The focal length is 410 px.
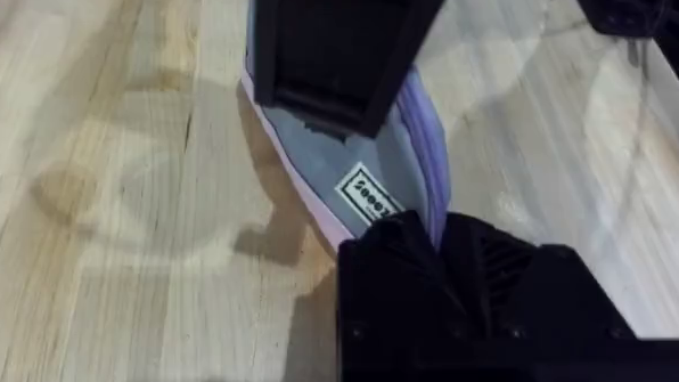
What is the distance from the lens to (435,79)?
13.75 inches

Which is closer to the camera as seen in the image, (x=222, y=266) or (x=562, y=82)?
(x=222, y=266)

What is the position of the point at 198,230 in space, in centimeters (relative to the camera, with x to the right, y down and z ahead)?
(-8.5, 2.4, 24.8)

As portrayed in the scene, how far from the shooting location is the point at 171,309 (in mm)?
224

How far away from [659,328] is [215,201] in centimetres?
29.7

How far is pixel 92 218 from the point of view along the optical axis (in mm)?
240

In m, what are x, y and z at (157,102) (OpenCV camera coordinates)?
(-0.127, -0.062, 0.288)

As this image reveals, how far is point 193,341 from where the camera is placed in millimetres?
219

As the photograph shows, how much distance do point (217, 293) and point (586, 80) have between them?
0.366m

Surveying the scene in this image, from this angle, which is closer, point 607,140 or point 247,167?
point 247,167

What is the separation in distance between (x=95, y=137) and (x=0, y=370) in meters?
0.140

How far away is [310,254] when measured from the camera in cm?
25.4

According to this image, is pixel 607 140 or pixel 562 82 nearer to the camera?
pixel 607 140

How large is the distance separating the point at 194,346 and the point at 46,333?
0.074m

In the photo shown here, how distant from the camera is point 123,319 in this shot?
217 mm

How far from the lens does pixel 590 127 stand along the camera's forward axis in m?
0.354

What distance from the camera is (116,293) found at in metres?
0.223

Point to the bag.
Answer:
[367,180]
